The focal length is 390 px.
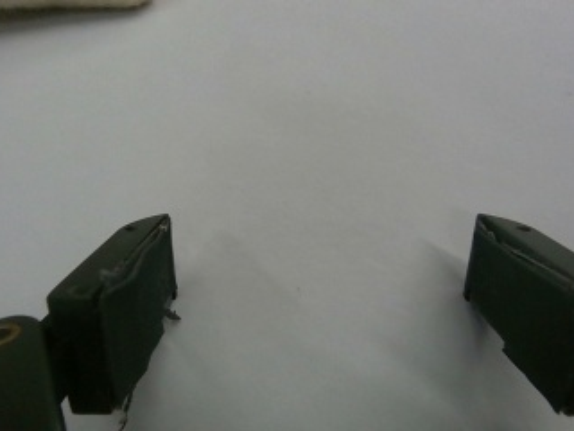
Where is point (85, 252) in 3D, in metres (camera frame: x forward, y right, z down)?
(0.111, -0.058, 0.011)

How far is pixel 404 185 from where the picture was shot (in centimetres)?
12.1

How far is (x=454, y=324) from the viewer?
0.333ft

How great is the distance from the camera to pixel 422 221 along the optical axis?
0.379 ft

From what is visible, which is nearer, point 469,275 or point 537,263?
point 537,263

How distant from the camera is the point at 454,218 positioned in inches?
4.57

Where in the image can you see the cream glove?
(24,6)

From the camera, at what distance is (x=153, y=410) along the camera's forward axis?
9.3 centimetres

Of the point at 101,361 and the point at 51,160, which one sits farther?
the point at 51,160

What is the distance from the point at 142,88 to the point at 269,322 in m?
0.096

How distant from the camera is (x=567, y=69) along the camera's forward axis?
0.146 m

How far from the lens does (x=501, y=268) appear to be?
3.12 inches

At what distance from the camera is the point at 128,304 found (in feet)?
0.210

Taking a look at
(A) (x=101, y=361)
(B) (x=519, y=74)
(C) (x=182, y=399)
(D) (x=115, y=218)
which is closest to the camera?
(A) (x=101, y=361)

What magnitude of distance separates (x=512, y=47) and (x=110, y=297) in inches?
6.59

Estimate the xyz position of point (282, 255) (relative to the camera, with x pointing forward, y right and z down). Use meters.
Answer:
(0.111, -0.001, 0.011)

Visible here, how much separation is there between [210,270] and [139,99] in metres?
0.071

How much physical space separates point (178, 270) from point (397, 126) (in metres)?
0.085
